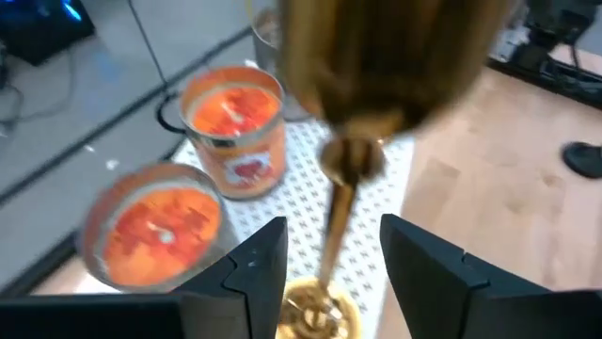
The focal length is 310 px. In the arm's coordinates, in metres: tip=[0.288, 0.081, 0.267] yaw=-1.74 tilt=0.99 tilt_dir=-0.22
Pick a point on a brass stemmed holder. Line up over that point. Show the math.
Brass stemmed holder: at (318, 312)
Going straight down, the gripper lands at: (331, 225)
Offset right in the image ≈ 0.008 m, after correcting for the viewing angle (in raw pixels, the point is left of the landing spot)
Offset up in the image ≈ -0.004 m
Image right, in the arm's axes = (cos(yaw), sin(yaw)) = (cos(-1.74), sin(-1.74)) = (-0.168, -0.986)
Image up, in the arm's axes = (-sin(yaw), cos(yaw)) = (0.986, -0.168)
Move = offset right · image right + offset up · image up = 0.008 · (-0.168, -0.986) + (-0.004) · (0.986, -0.168) = (-0.005, -0.007) m
Target = tip + move = (0.288, 0.081) + (-0.005, -0.007) = (0.283, 0.074) m
Length of the move = √((-0.005)² + (-0.007)²) = 0.009 m
Lined up before moving (within 0.02 m)? 0.009 < 0.02, so yes
